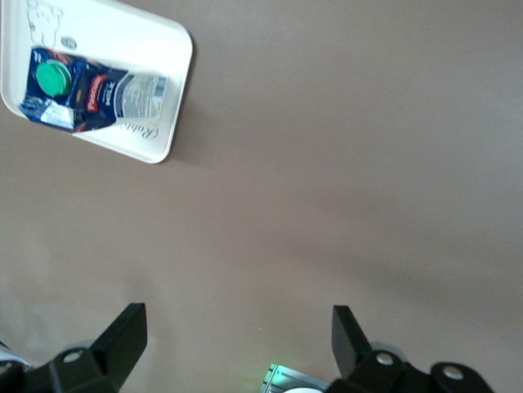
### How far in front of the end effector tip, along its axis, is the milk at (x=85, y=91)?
20 cm

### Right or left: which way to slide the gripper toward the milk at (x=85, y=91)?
left

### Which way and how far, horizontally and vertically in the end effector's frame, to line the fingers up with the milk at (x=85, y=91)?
left 18 cm, then up 15 cm

